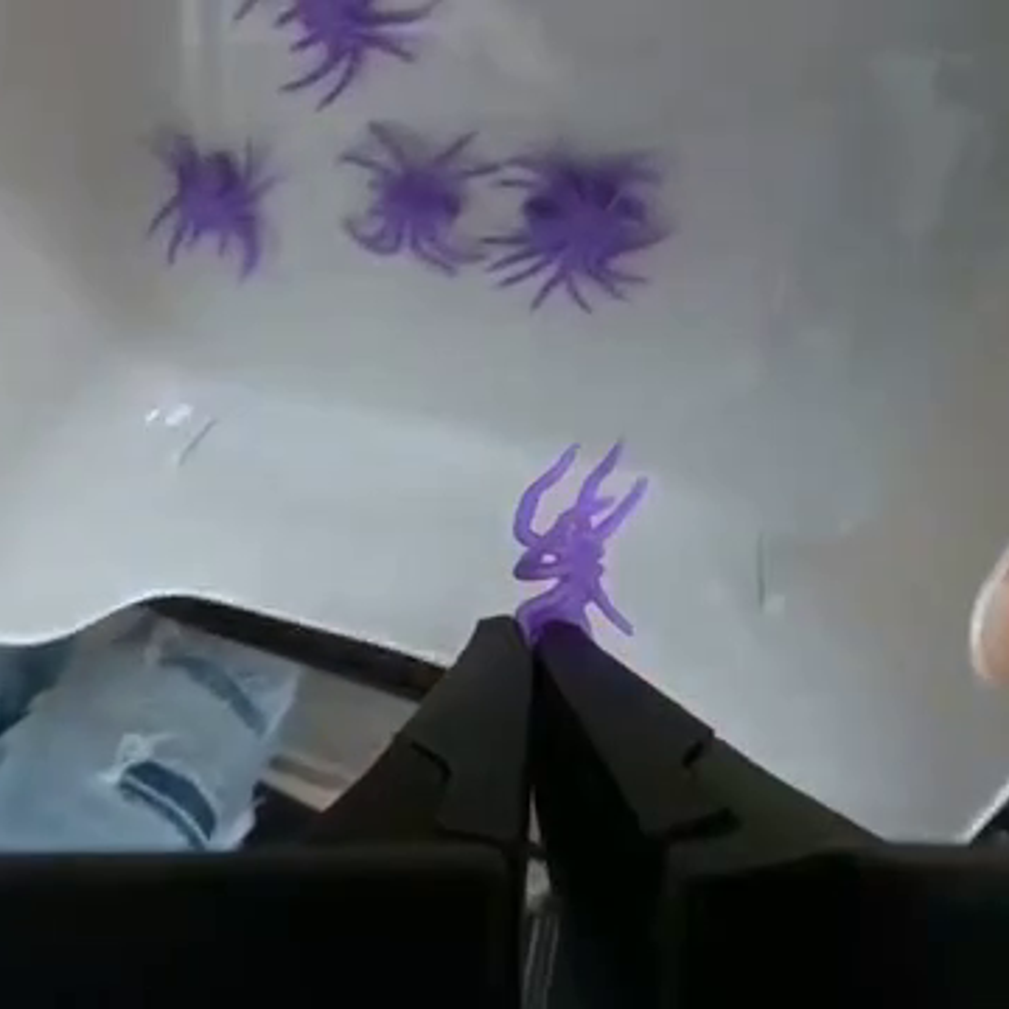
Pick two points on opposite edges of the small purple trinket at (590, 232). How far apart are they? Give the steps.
Actual size ~ 2.9 cm
Edges: (517, 232), (662, 232)
Apparent size = 662 - 517 = 145 px
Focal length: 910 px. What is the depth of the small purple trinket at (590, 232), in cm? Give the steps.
Depth = focal length * actual size / apparent size = 910 * 2.9 / 145 = 18.2 cm
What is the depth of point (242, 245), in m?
0.203
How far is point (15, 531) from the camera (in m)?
0.195
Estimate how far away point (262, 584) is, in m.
0.197
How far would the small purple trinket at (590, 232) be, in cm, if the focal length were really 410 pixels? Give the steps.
Depth = focal length * actual size / apparent size = 410 * 2.9 / 145 = 8.2 cm
